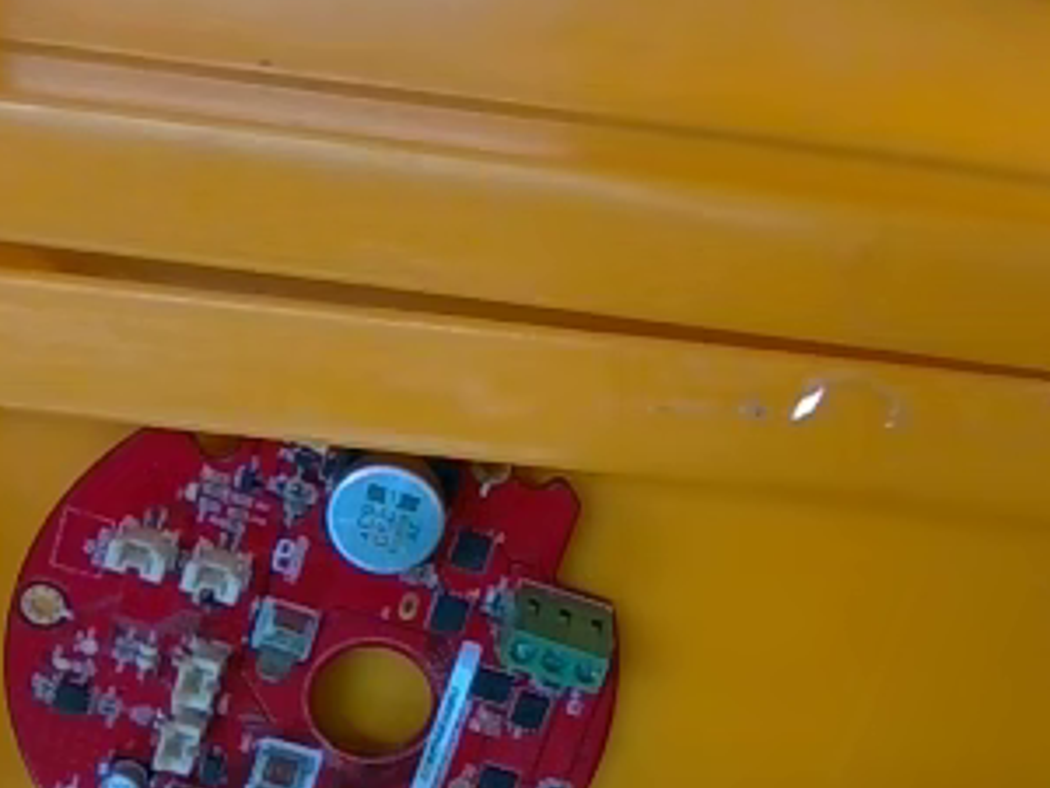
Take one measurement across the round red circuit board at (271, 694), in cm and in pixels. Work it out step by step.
Real size ≈ 9.2 cm
Endpoints: (5, 666), (611, 730)
Apparent size = √((611 − 5)² + (730 − 666)²) = 609 px
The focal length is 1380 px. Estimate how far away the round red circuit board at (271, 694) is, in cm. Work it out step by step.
Distance from the camera = focal length × real size / apparent size = 1380 × 9.2 / 609 = 20.8 cm
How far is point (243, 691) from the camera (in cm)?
21.0
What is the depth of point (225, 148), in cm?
13.9
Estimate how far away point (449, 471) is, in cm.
20.2
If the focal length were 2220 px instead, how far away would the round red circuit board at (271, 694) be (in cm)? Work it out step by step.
Distance from the camera = focal length × real size / apparent size = 2220 × 9.2 / 609 = 33.5 cm
